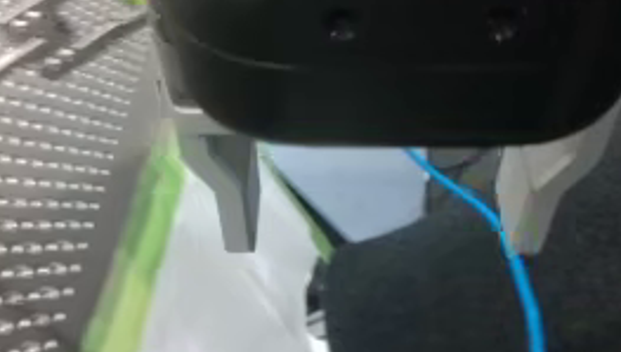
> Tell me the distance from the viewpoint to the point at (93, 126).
53.4 centimetres
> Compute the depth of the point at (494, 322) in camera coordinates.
75.5 centimetres
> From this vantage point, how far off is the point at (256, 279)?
70.5 centimetres
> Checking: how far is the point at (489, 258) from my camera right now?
79.1 centimetres
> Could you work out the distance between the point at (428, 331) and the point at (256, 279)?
20.9 centimetres
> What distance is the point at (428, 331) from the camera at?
77.9 centimetres
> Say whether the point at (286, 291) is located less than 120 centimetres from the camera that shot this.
yes
